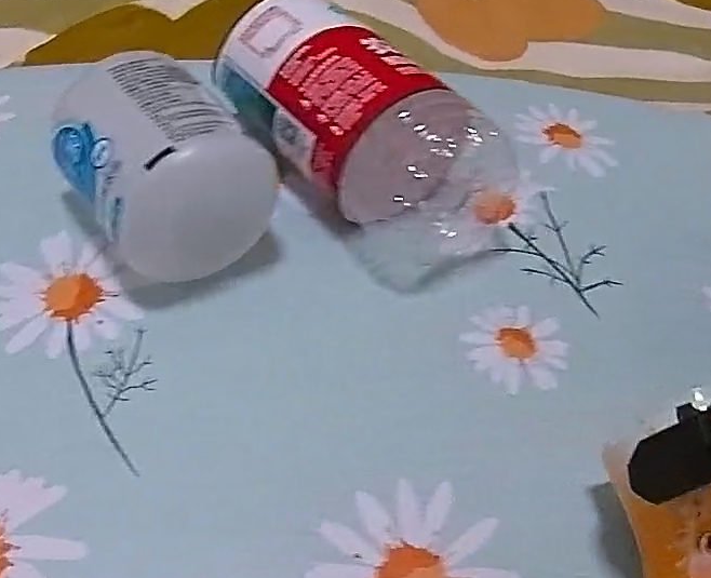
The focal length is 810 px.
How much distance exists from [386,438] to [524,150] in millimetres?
173

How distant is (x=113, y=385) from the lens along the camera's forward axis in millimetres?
252

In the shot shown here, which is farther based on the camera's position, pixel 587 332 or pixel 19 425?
pixel 587 332

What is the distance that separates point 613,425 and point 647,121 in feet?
0.665

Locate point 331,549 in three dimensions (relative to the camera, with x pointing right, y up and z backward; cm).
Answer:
(-0.7, -7.5, -22.6)

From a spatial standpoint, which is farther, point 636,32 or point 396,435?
point 636,32

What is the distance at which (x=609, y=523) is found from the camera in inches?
9.65

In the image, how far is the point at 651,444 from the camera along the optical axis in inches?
7.58

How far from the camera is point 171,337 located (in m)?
0.268

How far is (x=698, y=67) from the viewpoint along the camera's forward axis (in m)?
0.799

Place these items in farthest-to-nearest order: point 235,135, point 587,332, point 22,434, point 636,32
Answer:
1. point 636,32
2. point 587,332
3. point 235,135
4. point 22,434

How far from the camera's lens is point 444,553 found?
0.754 ft

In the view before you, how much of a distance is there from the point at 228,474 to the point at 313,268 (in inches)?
3.56

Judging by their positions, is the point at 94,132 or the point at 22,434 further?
the point at 94,132

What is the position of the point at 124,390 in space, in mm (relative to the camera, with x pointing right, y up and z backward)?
(-74, -32, -252)

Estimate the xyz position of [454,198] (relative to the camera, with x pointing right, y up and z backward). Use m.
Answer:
(0.036, 0.034, -0.294)

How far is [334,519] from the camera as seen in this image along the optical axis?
0.763 ft

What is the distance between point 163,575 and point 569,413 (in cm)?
14.7

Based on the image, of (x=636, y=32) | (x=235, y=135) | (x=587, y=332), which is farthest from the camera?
(x=636, y=32)

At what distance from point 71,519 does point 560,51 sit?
2.357 ft

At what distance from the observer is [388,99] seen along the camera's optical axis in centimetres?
27.8

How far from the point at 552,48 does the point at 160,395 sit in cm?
67.0

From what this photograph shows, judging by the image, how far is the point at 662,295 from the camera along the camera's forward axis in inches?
12.56
